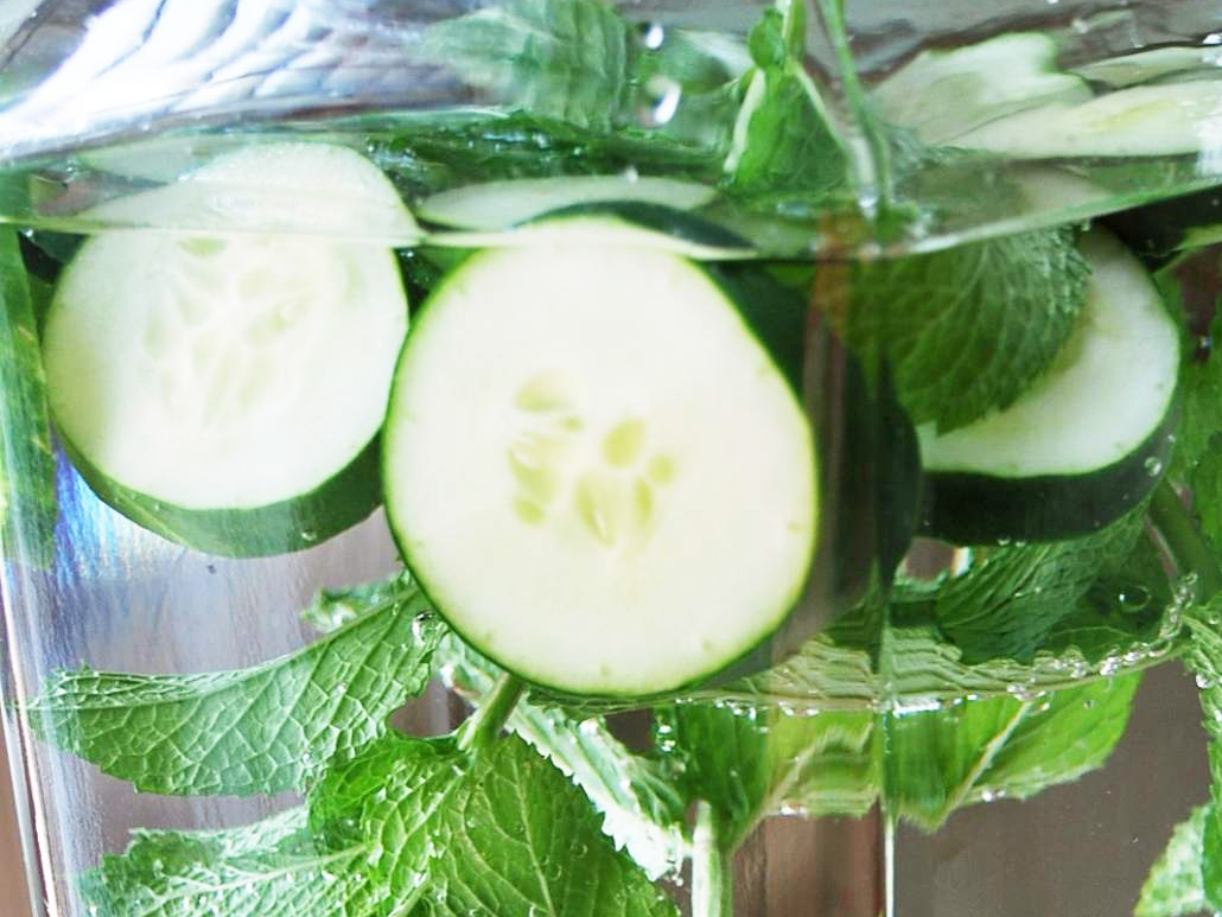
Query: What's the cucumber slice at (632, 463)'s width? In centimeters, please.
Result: 5.1
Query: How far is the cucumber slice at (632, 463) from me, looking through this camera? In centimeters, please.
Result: 35.7
